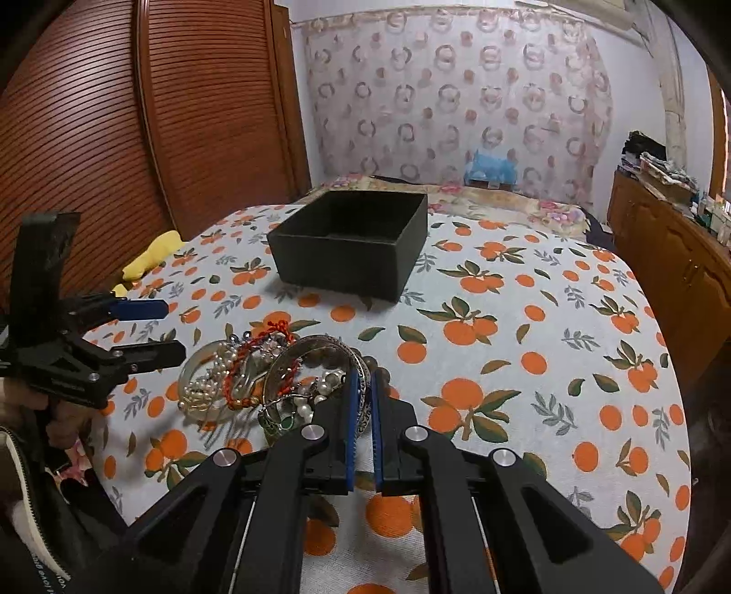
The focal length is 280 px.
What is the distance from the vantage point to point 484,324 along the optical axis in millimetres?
213

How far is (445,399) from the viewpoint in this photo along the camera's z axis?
16.9 cm

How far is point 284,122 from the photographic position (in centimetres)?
114.7

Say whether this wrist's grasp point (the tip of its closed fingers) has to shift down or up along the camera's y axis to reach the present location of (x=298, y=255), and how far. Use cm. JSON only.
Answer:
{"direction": "up", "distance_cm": 8.5}

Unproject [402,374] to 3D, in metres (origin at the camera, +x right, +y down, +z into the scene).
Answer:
(0.026, 0.045, 0.188)

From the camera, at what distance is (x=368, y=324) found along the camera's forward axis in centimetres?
22.8

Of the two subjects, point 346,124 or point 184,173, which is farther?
point 346,124

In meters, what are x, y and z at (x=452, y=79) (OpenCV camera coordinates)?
(0.614, -1.593, 1.407)

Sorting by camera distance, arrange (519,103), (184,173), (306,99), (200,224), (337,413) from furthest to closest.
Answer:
(306,99)
(519,103)
(200,224)
(184,173)
(337,413)

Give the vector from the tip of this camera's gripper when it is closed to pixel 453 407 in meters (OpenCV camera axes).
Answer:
(0.055, 0.026, 0.034)

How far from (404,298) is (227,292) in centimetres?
19.1

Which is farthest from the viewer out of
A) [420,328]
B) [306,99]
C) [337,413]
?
[306,99]

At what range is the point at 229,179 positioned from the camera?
97.8 cm

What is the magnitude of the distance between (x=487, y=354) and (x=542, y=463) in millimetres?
91

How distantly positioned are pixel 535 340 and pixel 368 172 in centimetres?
224.4

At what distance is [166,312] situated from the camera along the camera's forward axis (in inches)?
8.94

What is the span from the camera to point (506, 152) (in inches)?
63.01

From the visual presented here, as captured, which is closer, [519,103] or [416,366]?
[416,366]

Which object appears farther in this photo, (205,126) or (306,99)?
(306,99)

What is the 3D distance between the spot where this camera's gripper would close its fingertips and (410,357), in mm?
76

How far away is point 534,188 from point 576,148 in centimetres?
48.2

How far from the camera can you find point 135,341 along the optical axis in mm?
241

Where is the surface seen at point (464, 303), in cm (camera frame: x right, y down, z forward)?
(8.8, -0.5, 23.5)

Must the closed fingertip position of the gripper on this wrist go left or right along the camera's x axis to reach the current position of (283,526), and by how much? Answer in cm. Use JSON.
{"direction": "left", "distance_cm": 1.8}

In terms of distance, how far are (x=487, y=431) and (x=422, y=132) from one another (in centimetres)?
214.1

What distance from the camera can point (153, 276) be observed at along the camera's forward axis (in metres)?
0.35

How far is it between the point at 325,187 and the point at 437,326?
1.37m
